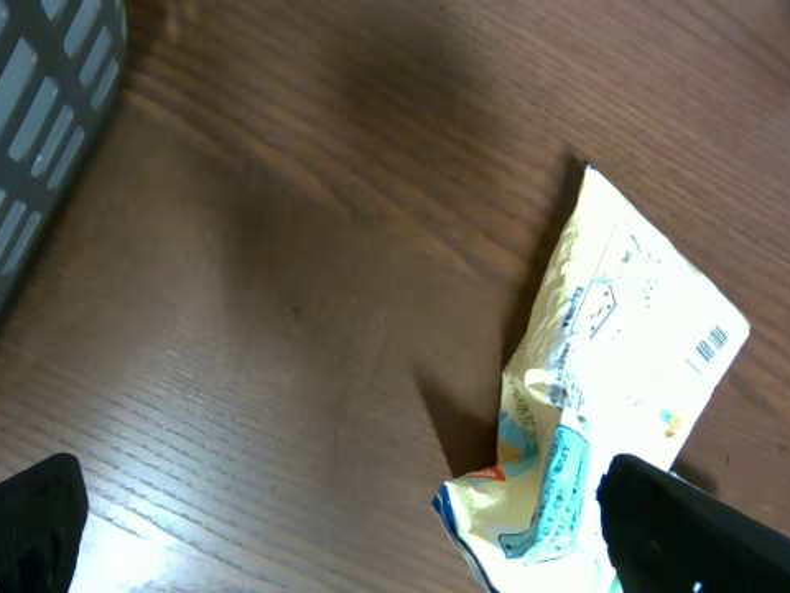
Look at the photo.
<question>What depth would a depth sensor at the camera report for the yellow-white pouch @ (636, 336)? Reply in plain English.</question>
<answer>Estimated at 24.8 cm.</answer>
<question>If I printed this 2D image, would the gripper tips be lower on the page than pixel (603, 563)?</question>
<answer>No.</answer>
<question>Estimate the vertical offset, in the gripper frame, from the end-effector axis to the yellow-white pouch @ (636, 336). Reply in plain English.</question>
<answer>Move 5.4 cm down.</answer>
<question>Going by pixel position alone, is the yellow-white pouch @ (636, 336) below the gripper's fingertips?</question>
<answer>No.</answer>
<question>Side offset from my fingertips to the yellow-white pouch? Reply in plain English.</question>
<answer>Something like 13.9 cm to the right.</answer>
